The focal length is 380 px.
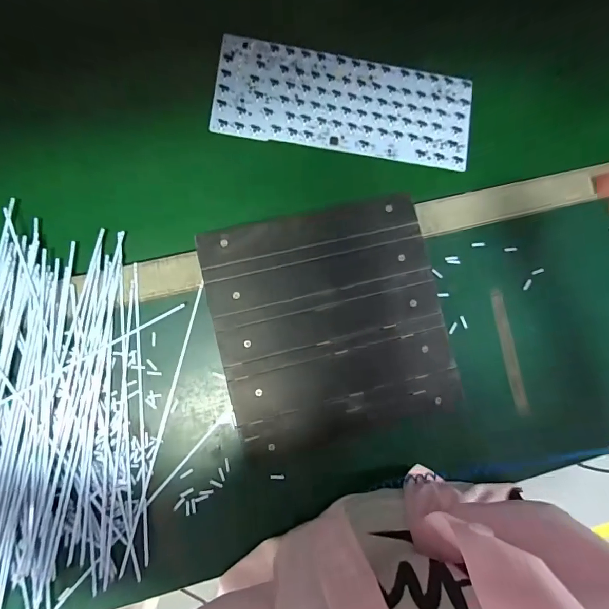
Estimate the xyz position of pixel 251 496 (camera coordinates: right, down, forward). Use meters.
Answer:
(-0.057, 0.205, 0.406)

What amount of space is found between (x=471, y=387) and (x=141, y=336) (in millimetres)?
370

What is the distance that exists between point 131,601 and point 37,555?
10.2 cm

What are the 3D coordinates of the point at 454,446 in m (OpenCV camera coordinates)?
(0.163, 0.154, 0.415)

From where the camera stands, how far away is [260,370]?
405 mm

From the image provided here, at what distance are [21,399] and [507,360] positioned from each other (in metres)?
0.527

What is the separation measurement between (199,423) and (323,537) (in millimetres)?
216

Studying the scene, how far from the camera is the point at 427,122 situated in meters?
0.471

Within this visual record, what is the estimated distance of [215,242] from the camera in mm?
406

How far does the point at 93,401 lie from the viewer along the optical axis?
0.393 meters

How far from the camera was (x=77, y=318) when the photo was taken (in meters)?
0.399

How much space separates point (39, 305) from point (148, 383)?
0.447 ft

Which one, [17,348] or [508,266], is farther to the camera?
[508,266]

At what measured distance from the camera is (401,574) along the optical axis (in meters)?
0.210

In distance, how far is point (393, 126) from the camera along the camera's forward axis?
0.467 metres

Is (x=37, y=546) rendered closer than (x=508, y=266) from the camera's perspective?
Yes

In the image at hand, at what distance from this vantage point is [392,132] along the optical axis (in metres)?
0.466

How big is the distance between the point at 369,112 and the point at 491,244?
21.8cm

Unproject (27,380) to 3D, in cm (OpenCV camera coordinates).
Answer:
(-28.0, 7.7, 38.6)

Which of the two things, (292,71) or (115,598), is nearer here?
(115,598)

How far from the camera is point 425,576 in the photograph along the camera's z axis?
20.4 cm
